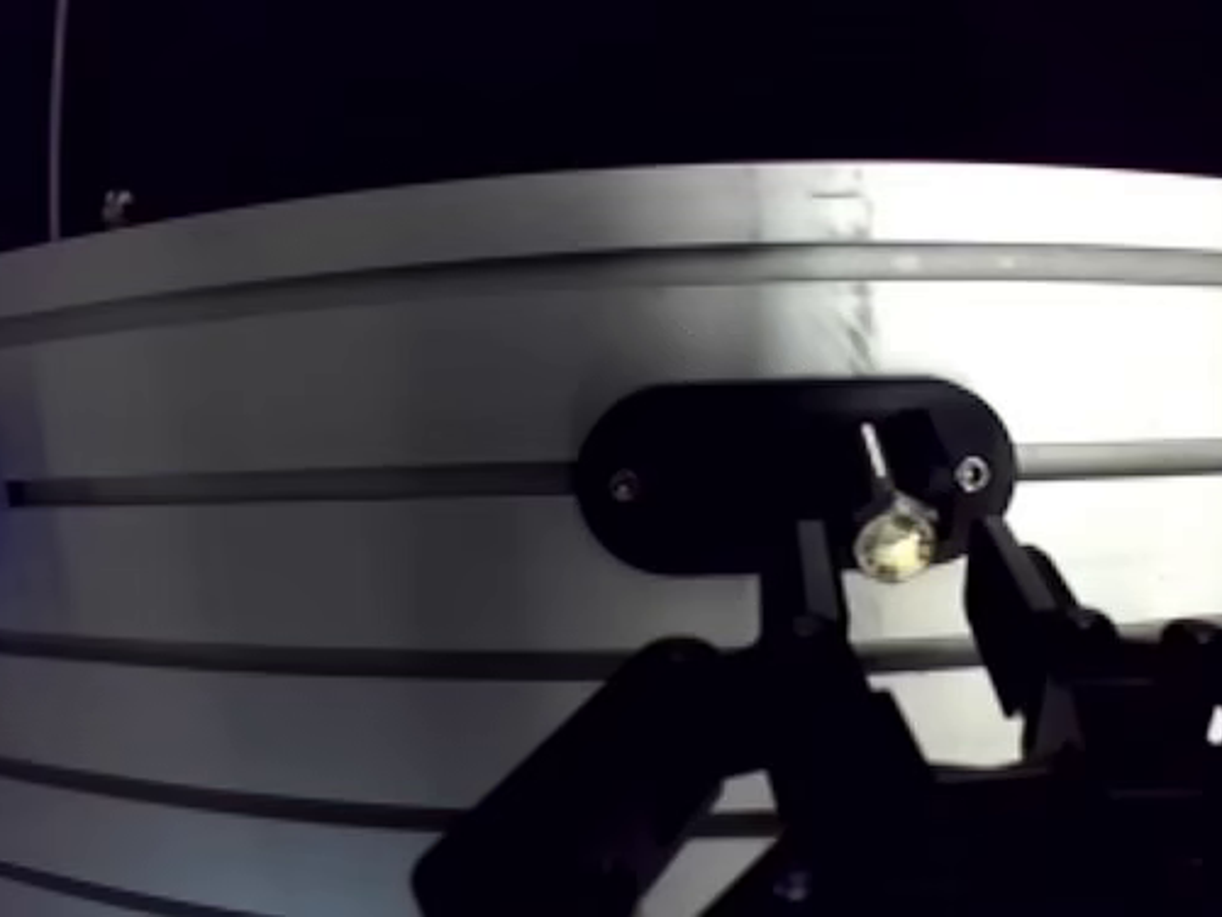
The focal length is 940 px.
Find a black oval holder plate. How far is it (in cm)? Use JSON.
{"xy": [718, 459], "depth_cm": 21.7}
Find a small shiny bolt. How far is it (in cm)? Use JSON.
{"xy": [969, 469], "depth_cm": 21.8}
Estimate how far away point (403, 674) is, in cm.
24.0
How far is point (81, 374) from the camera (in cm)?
22.1
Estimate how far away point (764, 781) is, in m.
0.24
